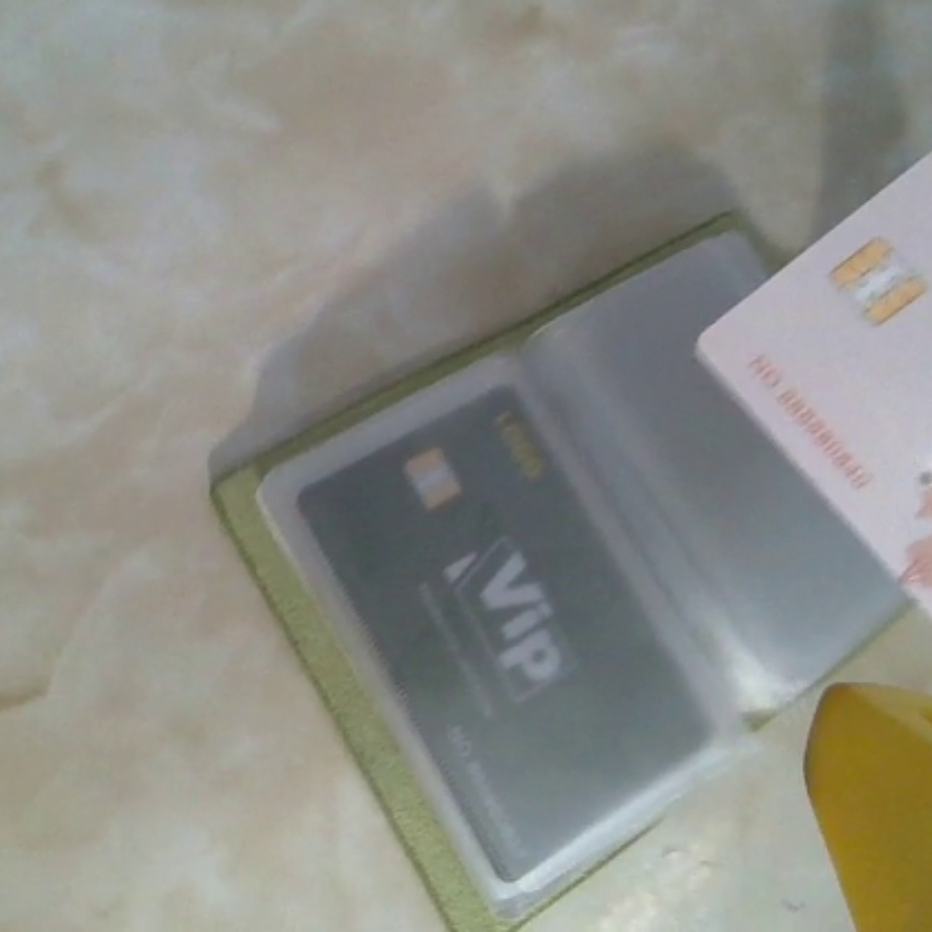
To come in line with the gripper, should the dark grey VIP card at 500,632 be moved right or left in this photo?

left

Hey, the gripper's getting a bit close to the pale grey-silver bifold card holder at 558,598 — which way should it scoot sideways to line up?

right

